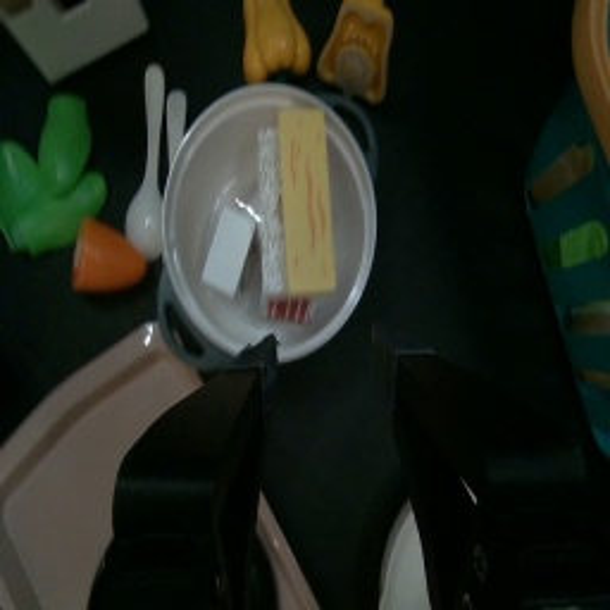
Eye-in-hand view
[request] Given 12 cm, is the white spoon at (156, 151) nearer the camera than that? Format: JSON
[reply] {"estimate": false}
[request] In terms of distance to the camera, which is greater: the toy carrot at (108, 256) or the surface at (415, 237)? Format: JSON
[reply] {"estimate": "surface at (415, 237)"}
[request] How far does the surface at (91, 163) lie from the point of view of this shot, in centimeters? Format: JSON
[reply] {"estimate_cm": 24.9}
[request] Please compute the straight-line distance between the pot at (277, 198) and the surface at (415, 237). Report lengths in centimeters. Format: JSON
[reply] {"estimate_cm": 11.4}
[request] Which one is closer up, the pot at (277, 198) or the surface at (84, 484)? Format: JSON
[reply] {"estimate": "pot at (277, 198)"}
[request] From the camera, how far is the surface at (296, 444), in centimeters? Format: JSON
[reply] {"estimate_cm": 25.1}
